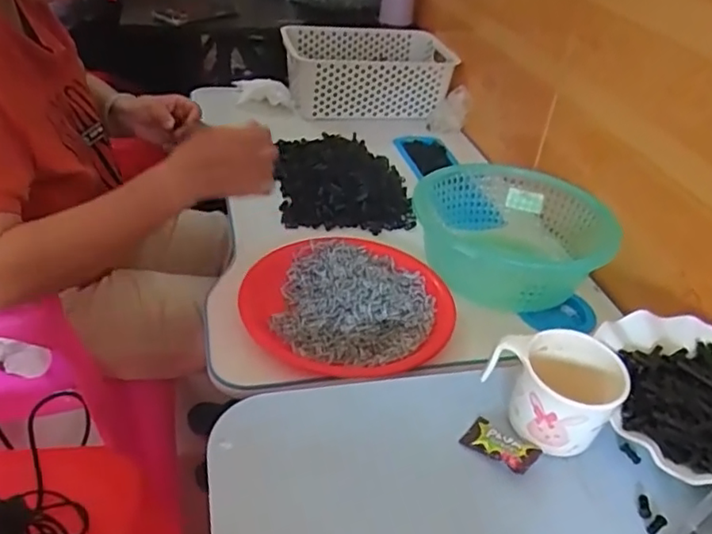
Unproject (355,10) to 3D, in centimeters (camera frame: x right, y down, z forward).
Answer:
(-0.1, -54.8, 130.6)

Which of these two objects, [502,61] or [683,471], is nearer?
[683,471]

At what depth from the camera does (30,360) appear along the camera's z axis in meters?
0.832

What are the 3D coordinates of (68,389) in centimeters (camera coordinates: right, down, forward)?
(-40.8, 17.4, 86.6)

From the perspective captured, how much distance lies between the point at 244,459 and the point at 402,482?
0.115m

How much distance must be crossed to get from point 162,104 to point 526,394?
722 mm

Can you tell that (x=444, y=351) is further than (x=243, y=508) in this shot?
Yes

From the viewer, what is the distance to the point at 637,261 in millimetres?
729

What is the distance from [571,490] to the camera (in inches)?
17.45

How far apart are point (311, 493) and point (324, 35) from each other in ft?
3.192

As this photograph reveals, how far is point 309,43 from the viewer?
119.1 cm

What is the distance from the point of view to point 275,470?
442 mm

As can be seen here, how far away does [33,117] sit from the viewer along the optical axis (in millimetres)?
808

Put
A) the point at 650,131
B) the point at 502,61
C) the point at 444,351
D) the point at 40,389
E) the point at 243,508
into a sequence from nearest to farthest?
1. the point at 243,508
2. the point at 444,351
3. the point at 650,131
4. the point at 40,389
5. the point at 502,61

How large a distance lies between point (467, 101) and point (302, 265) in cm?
49.8

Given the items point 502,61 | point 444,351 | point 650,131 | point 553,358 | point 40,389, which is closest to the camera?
point 553,358

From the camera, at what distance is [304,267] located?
0.728 m

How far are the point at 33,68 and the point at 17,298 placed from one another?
0.366 m

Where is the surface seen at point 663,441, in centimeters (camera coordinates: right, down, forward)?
(23.3, 13.3, 46.4)

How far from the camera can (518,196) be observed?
821 mm

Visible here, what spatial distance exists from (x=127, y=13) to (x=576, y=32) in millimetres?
882

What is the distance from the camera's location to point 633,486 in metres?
0.454

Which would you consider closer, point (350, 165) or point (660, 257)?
point (660, 257)
